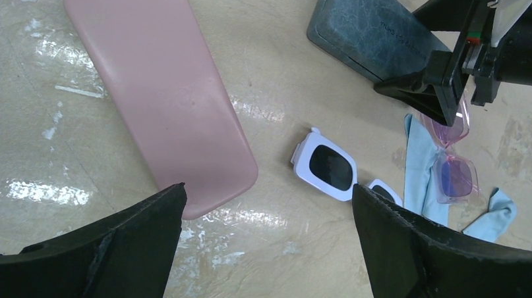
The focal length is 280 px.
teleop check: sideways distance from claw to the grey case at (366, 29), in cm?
right by 7.9
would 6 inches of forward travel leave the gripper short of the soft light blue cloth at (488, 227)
no
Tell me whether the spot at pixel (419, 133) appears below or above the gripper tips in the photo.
above
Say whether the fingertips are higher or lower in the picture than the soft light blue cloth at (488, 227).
higher
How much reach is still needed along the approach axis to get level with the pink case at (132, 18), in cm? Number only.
9.0
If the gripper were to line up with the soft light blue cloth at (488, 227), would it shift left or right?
right
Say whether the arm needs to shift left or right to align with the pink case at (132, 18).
left
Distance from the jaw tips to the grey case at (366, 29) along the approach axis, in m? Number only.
0.154
